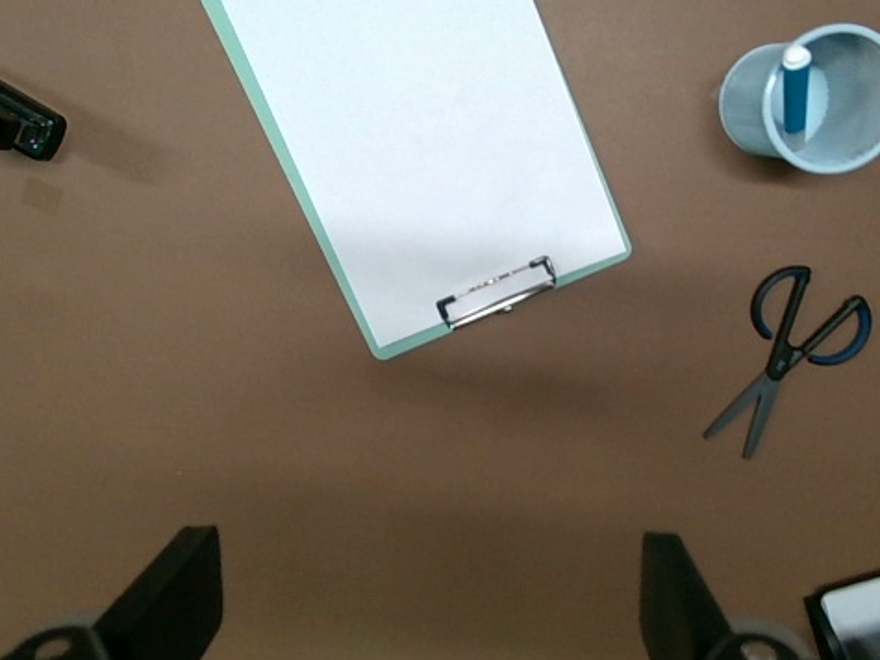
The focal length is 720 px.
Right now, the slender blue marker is 14.7 inches from the gripper tips.
